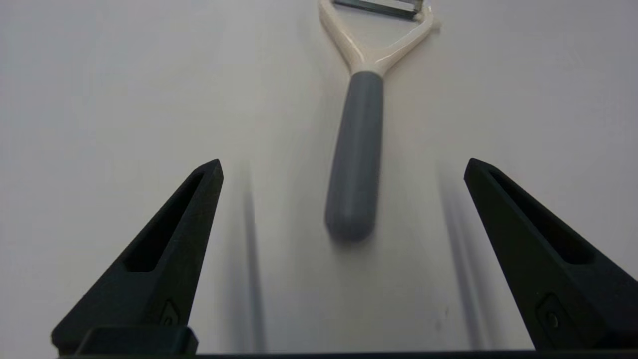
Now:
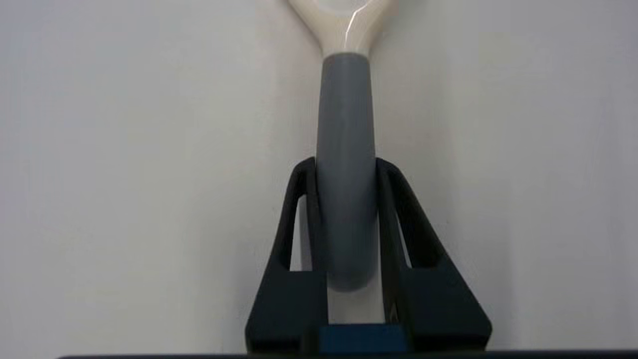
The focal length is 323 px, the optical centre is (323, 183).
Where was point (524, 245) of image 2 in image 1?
hidden
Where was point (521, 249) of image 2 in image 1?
hidden
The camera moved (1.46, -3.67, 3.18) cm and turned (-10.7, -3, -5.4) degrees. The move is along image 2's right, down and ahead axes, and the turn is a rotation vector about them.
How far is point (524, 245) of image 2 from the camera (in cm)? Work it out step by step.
In image 1: hidden, so can't triangulate
Depth: about 14.6 cm
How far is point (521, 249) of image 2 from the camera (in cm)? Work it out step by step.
In image 1: hidden, so can't triangulate
Depth: about 14.6 cm
